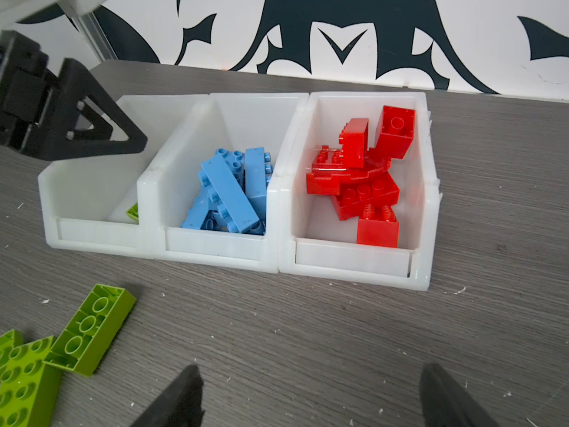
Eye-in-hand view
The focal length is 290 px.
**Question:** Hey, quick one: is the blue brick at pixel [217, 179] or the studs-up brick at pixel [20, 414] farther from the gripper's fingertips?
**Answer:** studs-up brick

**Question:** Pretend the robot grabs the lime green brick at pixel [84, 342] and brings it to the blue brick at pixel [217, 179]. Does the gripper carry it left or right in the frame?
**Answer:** right

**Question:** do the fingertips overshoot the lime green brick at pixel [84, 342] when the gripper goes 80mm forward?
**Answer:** No.

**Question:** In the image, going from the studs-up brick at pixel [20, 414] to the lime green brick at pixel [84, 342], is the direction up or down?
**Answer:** up

